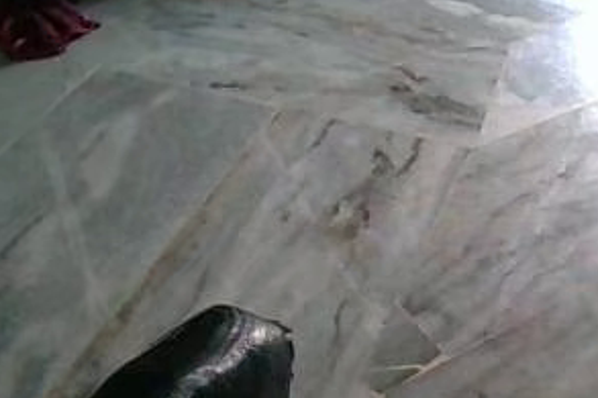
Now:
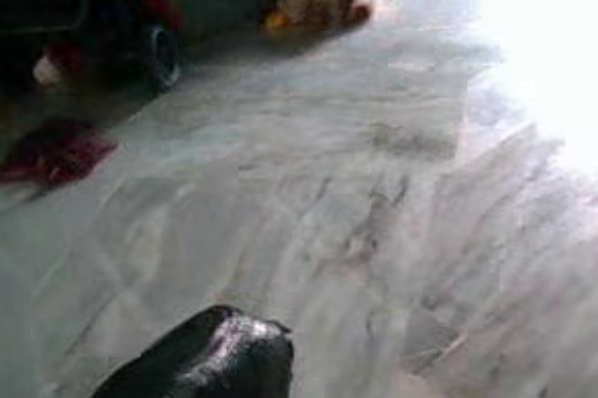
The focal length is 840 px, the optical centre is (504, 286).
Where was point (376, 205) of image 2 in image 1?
[378, 168]
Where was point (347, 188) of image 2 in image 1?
[350, 140]
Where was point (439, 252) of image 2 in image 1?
[438, 243]
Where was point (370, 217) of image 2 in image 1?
[368, 182]
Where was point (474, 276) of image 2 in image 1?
[471, 284]
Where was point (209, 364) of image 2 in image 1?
on the gripper
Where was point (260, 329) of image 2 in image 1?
on the gripper
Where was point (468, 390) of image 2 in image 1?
out of view
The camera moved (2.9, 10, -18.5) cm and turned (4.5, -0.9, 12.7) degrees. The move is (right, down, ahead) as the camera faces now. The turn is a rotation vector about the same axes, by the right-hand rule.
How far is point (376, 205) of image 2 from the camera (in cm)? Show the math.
In image 1: (378, 168)
Lens distortion: small
Corrected for the turn = (378, 168) rotated by (-4.5, 0.9, -12.7) degrees = (377, 263)
Shift in y = 263 - 205 = 58 px
Pixels from centre = 263 - 286 = -23 px
Depth = (focal length * move down - pixels from centre * move ahead) / shift = (840 * 10 - (-23) * (-18.5)) / 58 = (8400 - 425.5) / 58 = 7974.5 / 58 = 137.5 cm
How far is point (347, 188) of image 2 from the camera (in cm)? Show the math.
In image 1: (350, 140)
Lens distortion: small
Corrected for the turn = (350, 140) rotated by (-4.5, 0.9, -12.7) degrees = (344, 242)
Shift in y = 242 - 188 = 54 px
Pixels from centre = 242 - 286 = -44 px
Depth = (focal length * move down - pixels from centre * move ahead) / shift = (840 * 10 - (-44) * (-18.5)) / 54 = (8400 - 814) / 54 = 7586 / 54 = 140.5 cm
